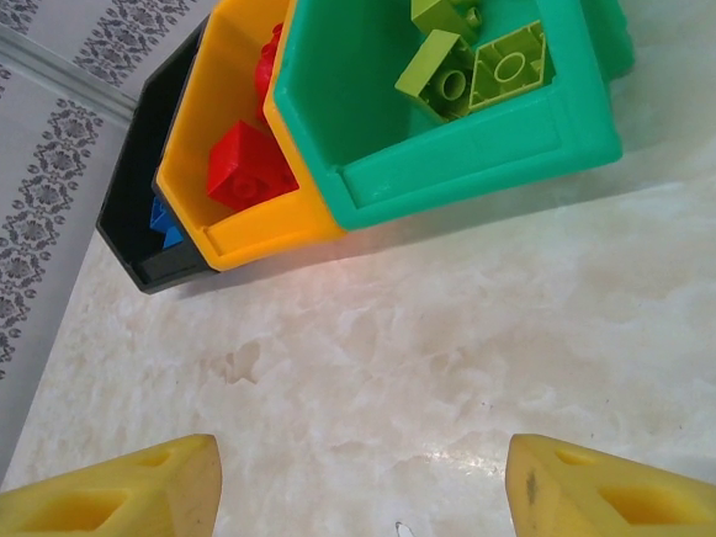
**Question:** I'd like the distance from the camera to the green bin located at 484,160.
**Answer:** 171 mm

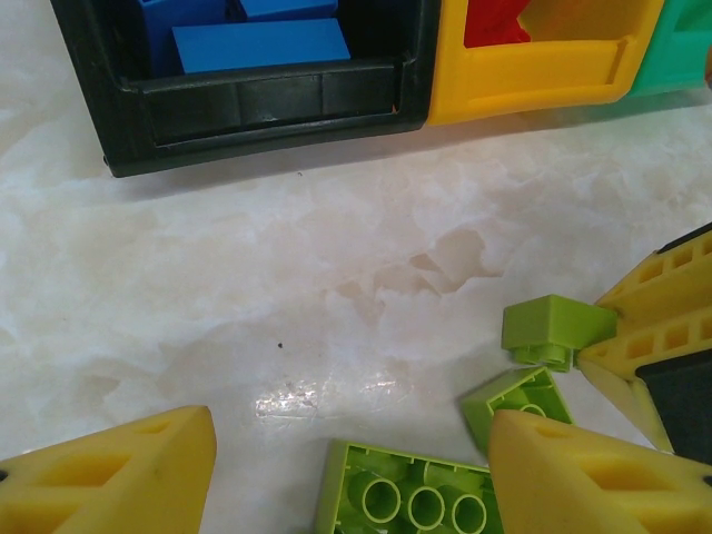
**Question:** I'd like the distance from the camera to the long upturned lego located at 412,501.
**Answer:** 142 mm

